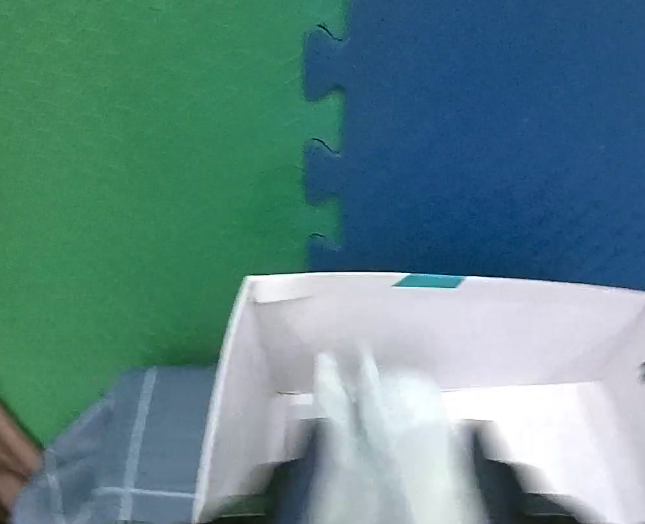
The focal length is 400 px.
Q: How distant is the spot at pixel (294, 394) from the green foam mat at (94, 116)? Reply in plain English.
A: The green foam mat at (94, 116) and the spot at pixel (294, 394) sit about 25.6 centimeters from each other.
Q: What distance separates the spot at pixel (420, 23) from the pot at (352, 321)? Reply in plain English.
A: I can't find the pot in this picture.
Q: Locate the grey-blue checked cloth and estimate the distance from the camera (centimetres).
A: (140, 458), 25.9 centimeters
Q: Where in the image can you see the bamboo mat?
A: This image doesn't seem to have a bamboo mat in it.
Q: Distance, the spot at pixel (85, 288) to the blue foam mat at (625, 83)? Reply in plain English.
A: A string stretched from the spot at pixel (85, 288) to the blue foam mat at (625, 83) would measure 44.1 centimeters.
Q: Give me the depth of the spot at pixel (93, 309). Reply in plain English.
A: From where the picture was taken, the spot at pixel (93, 309) is about 32.9 centimeters away.
